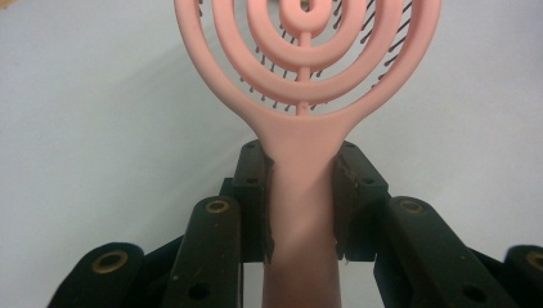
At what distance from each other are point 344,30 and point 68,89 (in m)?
0.236

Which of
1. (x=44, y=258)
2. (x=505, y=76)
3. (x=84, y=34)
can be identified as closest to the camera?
(x=44, y=258)

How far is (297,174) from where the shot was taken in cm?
7.7

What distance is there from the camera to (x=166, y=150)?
7.94 inches

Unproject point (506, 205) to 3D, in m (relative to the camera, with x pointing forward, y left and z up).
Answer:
(0.179, -0.152, -0.033)

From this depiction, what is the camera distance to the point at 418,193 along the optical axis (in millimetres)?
185

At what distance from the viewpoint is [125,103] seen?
0.707ft

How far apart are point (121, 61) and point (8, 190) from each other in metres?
0.124

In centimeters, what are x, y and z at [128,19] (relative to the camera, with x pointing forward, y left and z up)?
(24.3, 12.6, 11.7)

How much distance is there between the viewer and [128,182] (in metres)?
0.195

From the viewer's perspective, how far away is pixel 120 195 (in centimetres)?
19.2

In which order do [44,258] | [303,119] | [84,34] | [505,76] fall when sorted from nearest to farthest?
[303,119]
[44,258]
[505,76]
[84,34]

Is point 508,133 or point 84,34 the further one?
point 84,34

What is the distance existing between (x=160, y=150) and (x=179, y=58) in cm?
7.9

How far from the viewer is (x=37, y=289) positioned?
175 mm

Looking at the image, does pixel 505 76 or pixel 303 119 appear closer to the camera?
pixel 303 119

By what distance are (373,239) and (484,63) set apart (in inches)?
8.74

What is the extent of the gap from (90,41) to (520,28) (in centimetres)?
35.5

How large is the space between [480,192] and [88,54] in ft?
1.034

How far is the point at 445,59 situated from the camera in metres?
0.217

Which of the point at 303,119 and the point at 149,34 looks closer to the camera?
the point at 303,119

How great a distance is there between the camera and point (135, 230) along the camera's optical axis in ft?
0.605

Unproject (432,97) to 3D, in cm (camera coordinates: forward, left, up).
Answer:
(20.7, -12.0, 4.2)
